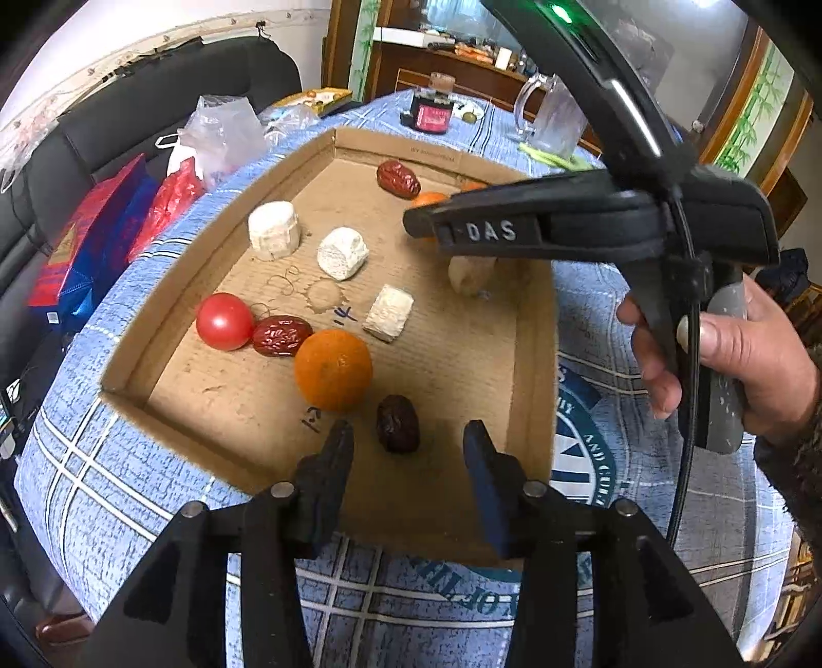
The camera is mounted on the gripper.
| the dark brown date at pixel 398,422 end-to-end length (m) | 0.03 |
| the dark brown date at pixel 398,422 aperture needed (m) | 0.02 |
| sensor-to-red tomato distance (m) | 0.13 |
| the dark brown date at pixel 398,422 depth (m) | 0.14 |
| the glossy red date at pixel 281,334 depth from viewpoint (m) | 0.14 |
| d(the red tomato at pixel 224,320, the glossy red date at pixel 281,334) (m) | 0.03 |
